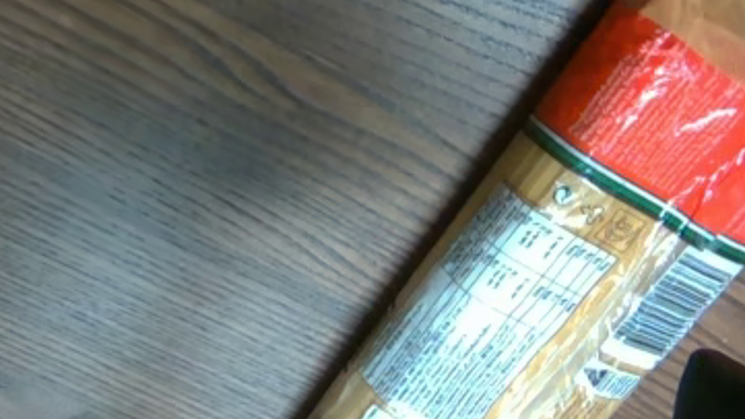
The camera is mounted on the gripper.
Prompt: For someone facing the lens head-on, which arm, right or left, would have to reach across their body to touch the barcode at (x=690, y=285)?
Response: right

Prompt: Which way should the camera pan to bring the barcode to the centre of the view, left or right?
Response: right

